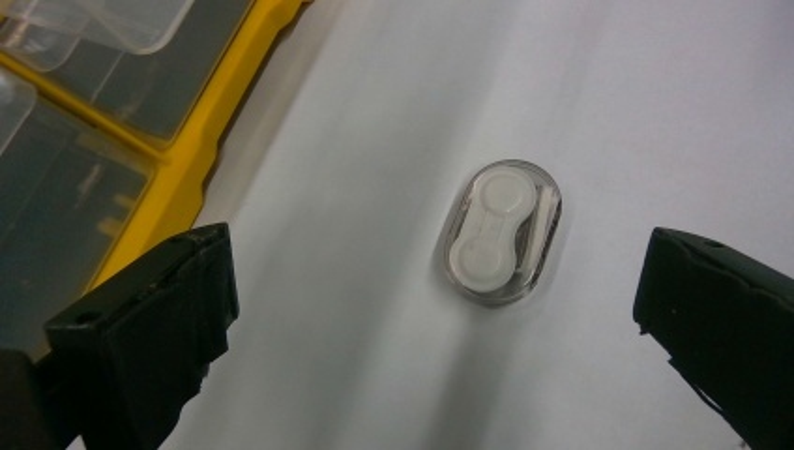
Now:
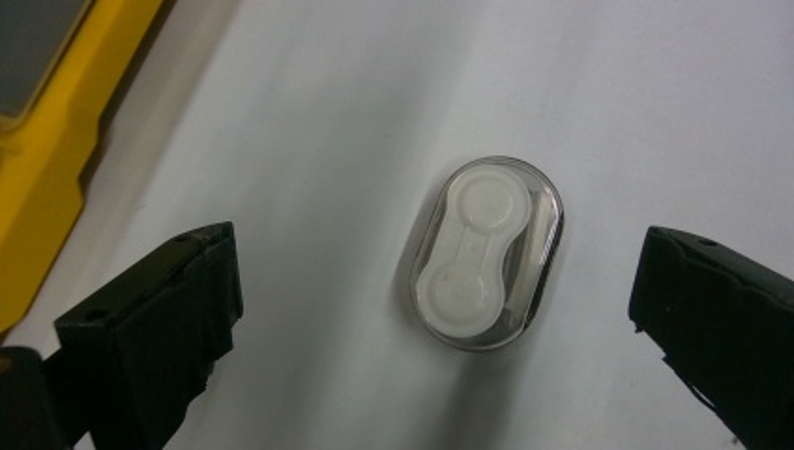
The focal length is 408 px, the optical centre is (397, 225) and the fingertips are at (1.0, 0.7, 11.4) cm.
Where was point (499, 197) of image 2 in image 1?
[512, 190]
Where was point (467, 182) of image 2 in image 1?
[488, 179]
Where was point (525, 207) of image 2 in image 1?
[531, 197]
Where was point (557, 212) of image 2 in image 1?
[556, 200]
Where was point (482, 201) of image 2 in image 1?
[499, 193]
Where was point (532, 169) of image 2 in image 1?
[539, 170]
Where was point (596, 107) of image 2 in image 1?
[591, 123]
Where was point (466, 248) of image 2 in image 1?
[487, 226]
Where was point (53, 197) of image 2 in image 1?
[185, 197]
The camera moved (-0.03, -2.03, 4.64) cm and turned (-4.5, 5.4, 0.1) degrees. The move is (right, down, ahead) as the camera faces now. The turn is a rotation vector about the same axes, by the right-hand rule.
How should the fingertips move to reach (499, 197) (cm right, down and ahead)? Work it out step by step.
Same point in image 1: (512, 190)
Lens distortion: small
Corrected for the turn = (512, 190) rotated by (4.5, -5.4, -0.1) degrees = (472, 158)
Shift in y = 158 − 197 = -39 px
Pixels from centre = 158 − 225 = -67 px
Depth = (focal length × move down − pixels from centre × move ahead) / shift = (408 × (-2.03) − (-67) × 4.64) / (-39) = (-828.24 − (-310.88)) / (-39) = -517.36 / (-39) = 13.3 cm
Right of the camera = (x − centre x) × depth / focal length = (499 − 397) × 13.3 / 408 = 3.3 cm
Down from the camera = (y − centre y) × depth / focal length = (197 − 225) × 13.3 / 408 = -0.9 cm
From the fingertips = (right, down, depth) − fingertips = (3.3, -0.9, 13.3) − (1.0, 0.7, 11.4) = (2.3, -1.6, 1.9) cm
If I closed now, would that point be between the fingertips? no
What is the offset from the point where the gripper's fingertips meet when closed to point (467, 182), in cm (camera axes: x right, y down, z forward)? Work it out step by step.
Same point in image 1: (488, 179)
Lens distortion: small
Corrected for the turn = (488, 179) rotated by (4.5, -5.4, -0.1) degrees = (449, 147)
Shift in y = 147 − 182 = -35 px
Pixels from centre = 147 − 225 = -78 px
Depth = (focal length × move down − pixels from centre × move ahead) / shift = (408 × (-2.03) − (-78) × 4.64) / (-35) = (-828.24 − (-361.92)) / (-35) = -466.32 / (-35) = 13.3 cm
Right of the camera = (x − centre x) × depth / focal length = (467 − 397) × 13.3 / 408 = 2.3 cm
Down from the camera = (y − centre y) × depth / focal length = (182 − 225) × 13.3 / 408 = -1.4 cm
From the fingertips = (right, down, depth) − fingertips = (2.3, -1.4, 13.3) − (1.0, 0.7, 11.4) = (1.3, -2.1, 1.9) cm
If I closed now, would that point be between the fingertips? no
